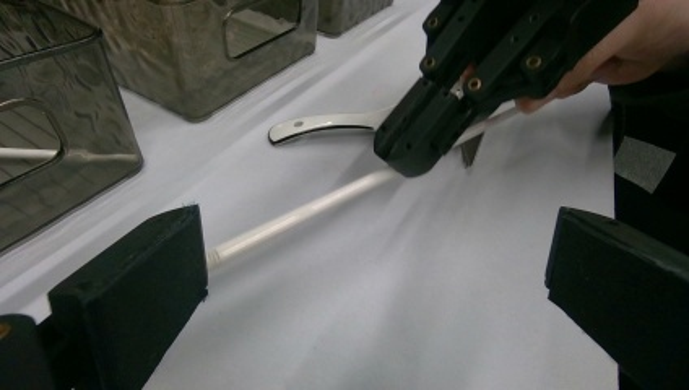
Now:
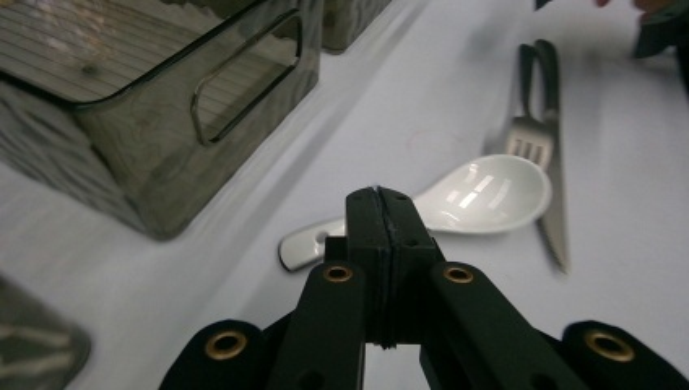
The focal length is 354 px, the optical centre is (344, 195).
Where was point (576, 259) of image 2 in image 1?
[480, 163]
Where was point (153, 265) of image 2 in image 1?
[185, 132]
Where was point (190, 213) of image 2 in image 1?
[213, 107]
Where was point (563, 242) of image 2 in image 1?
[472, 153]
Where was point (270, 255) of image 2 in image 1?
[262, 136]
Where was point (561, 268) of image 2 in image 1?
[467, 167]
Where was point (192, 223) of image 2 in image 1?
[213, 115]
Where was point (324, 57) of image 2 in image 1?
[321, 38]
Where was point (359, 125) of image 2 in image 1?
[339, 78]
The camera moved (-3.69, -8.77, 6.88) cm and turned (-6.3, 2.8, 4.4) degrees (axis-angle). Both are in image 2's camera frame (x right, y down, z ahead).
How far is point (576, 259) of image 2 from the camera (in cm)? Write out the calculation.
Match in image 1: (480, 163)
Lens distortion: small
With the camera's turn undone = (480, 163) rotated by (6.3, -2.8, -4.4) degrees = (458, 114)
Parallax in y = 114 - 259 = -145 px
Pixels from centre = 114 - 195 = -81 px
Depth = (focal length * move down - pixels from centre * move ahead) / parallax = (354 * (-8.77) - (-81) * 6.88) / (-145) = (-3104.58 - (-557.28)) / (-145) = -2547.3 / (-145) = 17.6 cm
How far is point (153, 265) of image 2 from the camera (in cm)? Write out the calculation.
Match in image 1: (185, 132)
Lens distortion: small
With the camera's turn undone = (185, 132) rotated by (6.3, -2.8, -4.4) degrees = (153, 103)
Parallax in y = 103 - 265 = -162 px
Pixels from centre = 103 - 195 = -92 px
Depth = (focal length * move down - pixels from centre * move ahead) / parallax = (354 * (-8.77) - (-92) * 6.88) / (-162) = (-3104.58 - (-632.96)) / (-162) = -2471.62 / (-162) = 15.3 cm
